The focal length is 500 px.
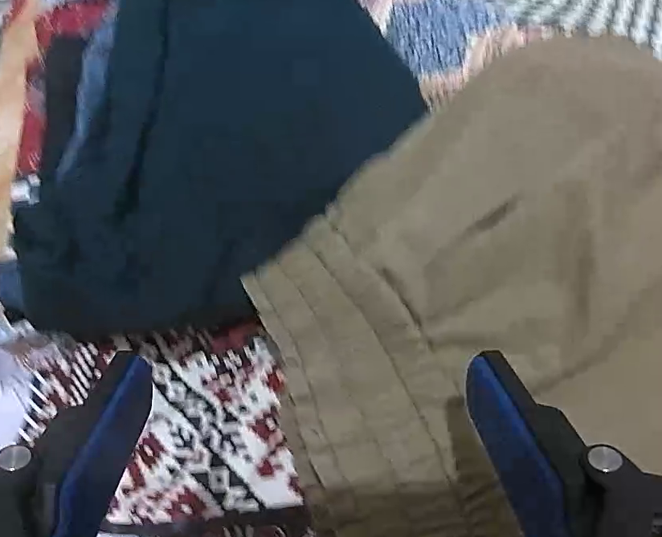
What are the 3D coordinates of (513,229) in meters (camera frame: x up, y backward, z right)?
(0.013, -0.172, 0.067)

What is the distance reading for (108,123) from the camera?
26.9 cm

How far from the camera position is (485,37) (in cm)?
28.8

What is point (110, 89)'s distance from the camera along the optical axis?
280 mm

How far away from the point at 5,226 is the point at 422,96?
303mm

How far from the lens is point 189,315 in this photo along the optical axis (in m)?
0.246

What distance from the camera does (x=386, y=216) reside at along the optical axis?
0.659 ft

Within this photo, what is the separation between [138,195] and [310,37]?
0.542ft

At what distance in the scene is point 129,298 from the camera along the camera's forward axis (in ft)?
0.779

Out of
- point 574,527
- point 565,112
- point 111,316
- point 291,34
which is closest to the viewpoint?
point 574,527

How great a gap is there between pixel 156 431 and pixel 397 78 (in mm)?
253

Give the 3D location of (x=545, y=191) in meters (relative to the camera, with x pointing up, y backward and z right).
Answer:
(0.028, -0.174, 0.082)

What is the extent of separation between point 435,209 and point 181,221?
0.135m

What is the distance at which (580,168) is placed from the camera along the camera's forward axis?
17.3 cm

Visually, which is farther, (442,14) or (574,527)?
(442,14)

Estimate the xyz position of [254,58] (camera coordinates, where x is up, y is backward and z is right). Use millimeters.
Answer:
(138, -302, -50)

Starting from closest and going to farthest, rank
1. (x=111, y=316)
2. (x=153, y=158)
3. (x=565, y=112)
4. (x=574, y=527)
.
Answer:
(x=574, y=527)
(x=565, y=112)
(x=111, y=316)
(x=153, y=158)

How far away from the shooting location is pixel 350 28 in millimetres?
329

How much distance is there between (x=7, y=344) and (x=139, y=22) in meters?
0.234

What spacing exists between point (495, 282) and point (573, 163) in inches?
2.41

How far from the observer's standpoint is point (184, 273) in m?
0.247

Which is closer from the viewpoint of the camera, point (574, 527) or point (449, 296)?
point (574, 527)

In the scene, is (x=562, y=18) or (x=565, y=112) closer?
(x=565, y=112)
